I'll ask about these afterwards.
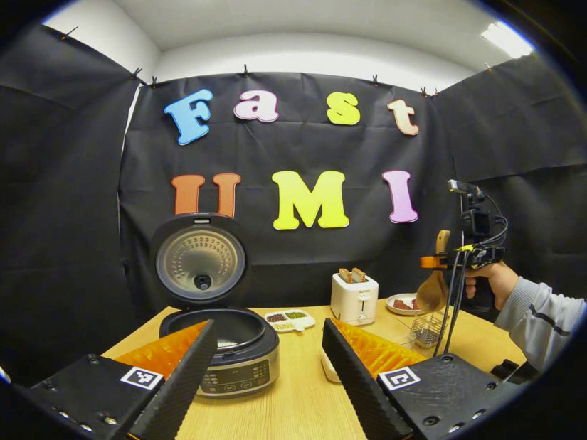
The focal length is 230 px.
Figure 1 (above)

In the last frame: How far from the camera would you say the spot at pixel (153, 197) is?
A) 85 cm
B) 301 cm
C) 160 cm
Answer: A)
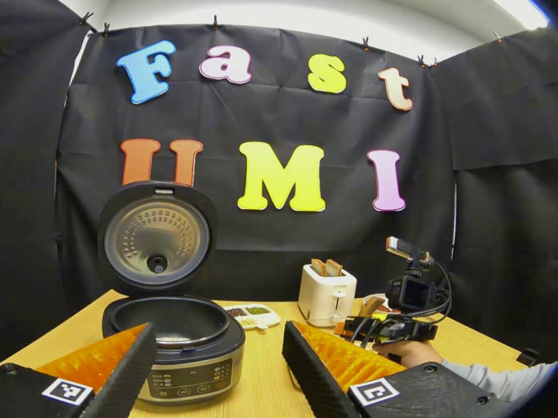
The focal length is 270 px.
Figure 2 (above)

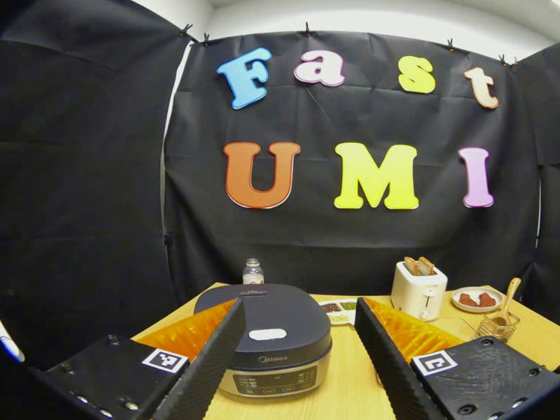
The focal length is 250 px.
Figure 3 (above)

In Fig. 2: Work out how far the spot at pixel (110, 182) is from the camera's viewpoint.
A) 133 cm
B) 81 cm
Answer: B)
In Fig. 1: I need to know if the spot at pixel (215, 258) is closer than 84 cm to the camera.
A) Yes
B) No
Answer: A)
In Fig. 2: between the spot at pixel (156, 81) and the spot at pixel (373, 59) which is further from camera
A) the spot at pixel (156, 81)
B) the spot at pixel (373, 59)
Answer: B)
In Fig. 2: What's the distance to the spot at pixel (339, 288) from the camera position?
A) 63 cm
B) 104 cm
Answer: A)
